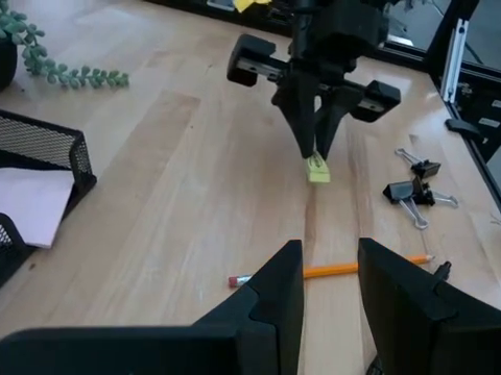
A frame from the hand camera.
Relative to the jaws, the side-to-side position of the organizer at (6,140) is 245 millimeters left.
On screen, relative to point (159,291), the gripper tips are higher.
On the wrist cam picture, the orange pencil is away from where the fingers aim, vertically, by 99 millimeters down.
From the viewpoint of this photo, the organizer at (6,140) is 271 millimeters away.
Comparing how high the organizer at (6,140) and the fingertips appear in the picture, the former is higher.
